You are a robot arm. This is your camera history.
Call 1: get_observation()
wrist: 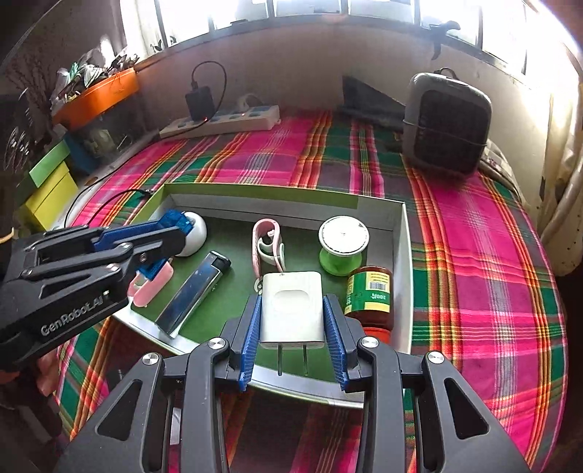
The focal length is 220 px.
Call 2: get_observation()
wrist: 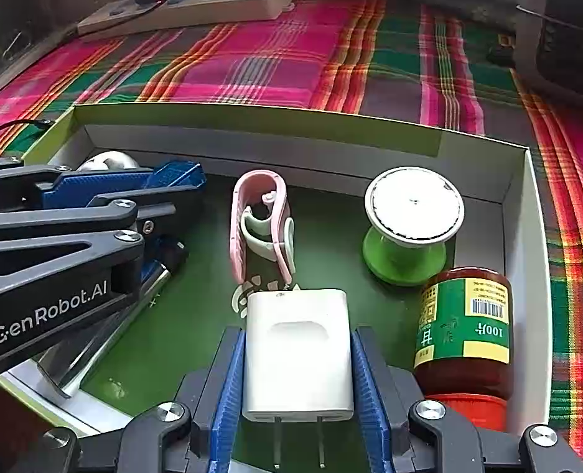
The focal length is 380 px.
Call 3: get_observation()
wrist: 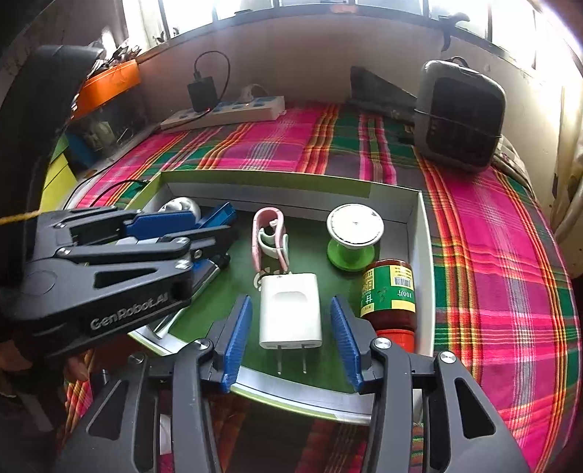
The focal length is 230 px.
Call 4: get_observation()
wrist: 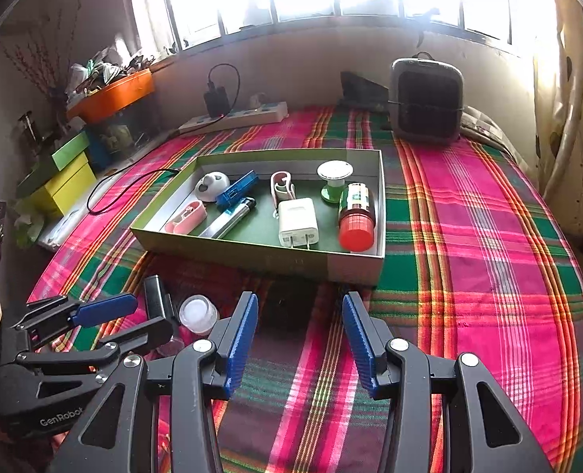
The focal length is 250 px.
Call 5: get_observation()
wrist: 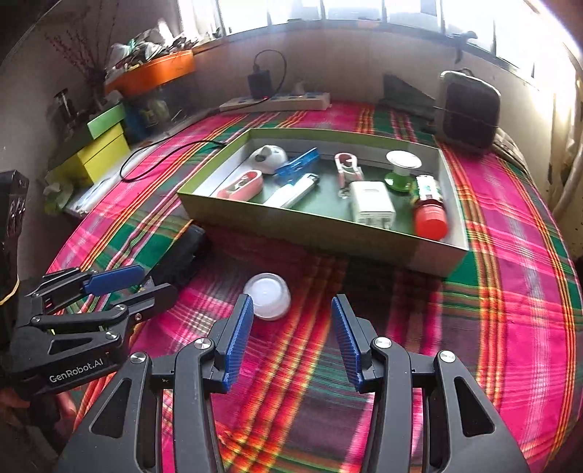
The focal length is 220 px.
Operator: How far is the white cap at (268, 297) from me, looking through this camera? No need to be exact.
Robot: 5 in
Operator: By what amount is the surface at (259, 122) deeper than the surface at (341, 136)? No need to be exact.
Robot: 6 in
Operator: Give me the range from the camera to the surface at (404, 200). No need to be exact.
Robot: 8 in
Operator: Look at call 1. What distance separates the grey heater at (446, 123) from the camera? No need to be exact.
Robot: 7 in
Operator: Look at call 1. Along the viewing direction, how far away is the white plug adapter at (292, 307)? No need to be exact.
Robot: 4 in
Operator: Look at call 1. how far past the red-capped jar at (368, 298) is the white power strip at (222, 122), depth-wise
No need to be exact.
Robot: 9 in
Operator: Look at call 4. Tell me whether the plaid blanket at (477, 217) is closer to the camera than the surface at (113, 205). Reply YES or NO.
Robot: YES
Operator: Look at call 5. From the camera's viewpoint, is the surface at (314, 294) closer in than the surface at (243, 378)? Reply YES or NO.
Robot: NO
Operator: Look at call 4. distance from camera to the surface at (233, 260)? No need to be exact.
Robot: 8 in
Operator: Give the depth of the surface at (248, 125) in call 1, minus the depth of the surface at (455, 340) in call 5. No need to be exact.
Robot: 9 in
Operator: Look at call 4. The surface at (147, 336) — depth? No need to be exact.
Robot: 5 in
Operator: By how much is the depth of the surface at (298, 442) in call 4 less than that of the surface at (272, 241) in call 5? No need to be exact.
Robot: 3 in
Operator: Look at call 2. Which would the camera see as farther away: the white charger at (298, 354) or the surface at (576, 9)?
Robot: the surface at (576, 9)
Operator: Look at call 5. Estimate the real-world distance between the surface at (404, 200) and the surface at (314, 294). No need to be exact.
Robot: 5 in
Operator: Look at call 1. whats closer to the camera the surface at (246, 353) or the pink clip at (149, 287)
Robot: the surface at (246, 353)
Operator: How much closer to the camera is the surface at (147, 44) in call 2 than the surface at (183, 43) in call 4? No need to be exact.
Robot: 5 in
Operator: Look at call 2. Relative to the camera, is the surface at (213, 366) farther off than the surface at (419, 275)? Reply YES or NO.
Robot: NO
